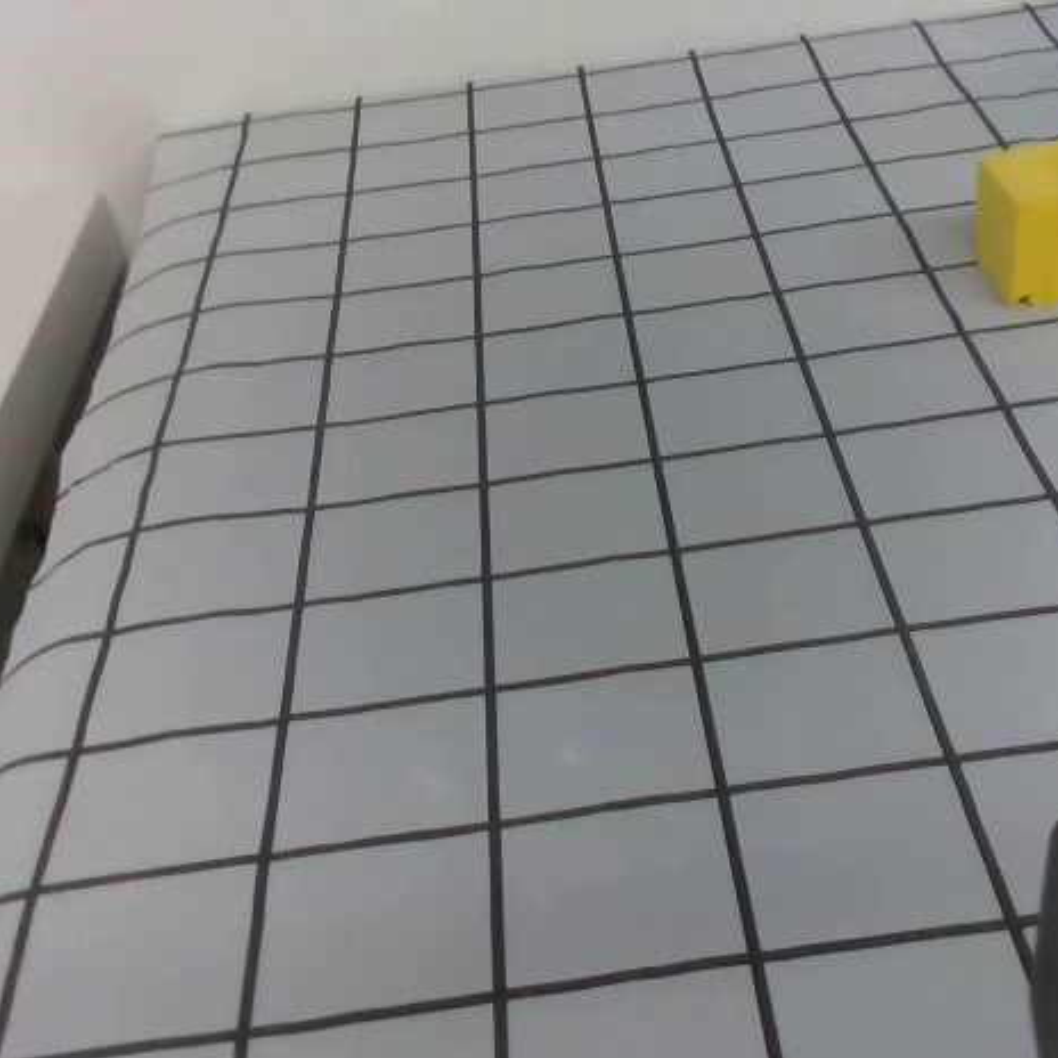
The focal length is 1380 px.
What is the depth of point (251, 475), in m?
0.416
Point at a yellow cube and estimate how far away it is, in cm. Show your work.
Location: (1054, 217)
Edge pixels: (1054, 142), (1054, 302)
Span in the image = 302 - 142 = 160 px
True span ≈ 5.3 cm
Depth = focal length × true span / span in the image = 1380 × 5.3 / 160 = 45.7 cm
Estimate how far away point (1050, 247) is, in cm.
44.0
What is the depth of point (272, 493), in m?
0.407
